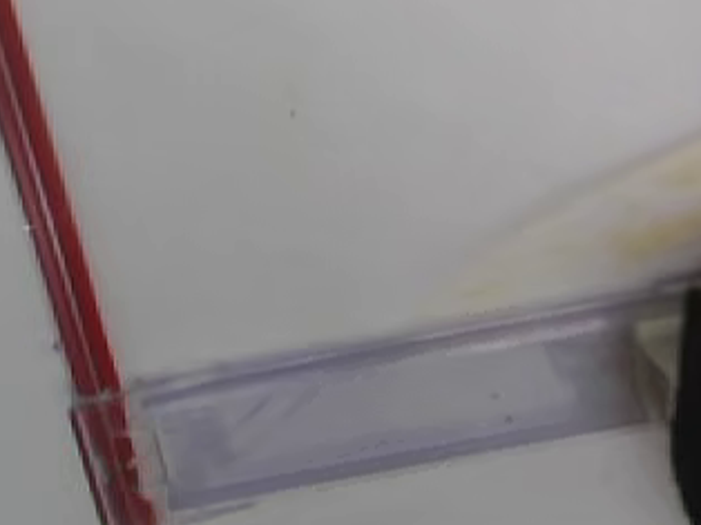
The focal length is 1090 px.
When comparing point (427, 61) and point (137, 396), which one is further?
point (137, 396)

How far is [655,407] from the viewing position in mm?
268

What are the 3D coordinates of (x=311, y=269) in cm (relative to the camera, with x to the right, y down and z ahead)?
(-0.9, 0.2, 25.8)

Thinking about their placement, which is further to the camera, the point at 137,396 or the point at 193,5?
the point at 137,396

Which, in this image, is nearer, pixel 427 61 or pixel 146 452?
pixel 427 61

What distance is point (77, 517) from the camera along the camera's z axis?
28.2 cm

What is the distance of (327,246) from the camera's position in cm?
25.6

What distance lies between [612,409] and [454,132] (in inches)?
3.20

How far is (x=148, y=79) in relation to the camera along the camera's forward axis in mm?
238

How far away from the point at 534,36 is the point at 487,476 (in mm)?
111

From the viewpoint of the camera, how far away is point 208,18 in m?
0.233

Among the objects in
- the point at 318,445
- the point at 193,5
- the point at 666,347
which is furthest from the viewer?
the point at 318,445

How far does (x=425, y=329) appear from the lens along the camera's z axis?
26.5cm

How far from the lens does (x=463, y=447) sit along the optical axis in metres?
0.279

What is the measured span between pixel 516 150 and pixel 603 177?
0.021m

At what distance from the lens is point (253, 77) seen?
9.39 inches

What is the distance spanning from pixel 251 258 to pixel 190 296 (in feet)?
0.056

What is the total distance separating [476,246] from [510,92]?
38 mm

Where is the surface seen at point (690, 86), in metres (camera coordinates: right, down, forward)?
(0.076, -0.039, 0.244)

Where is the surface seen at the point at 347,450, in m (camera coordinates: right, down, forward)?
(-0.001, 0.045, 0.277)

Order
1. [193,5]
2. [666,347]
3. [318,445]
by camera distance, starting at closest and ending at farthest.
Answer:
[193,5]
[666,347]
[318,445]

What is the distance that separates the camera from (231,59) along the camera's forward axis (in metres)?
0.237

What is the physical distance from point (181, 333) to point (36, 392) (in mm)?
38
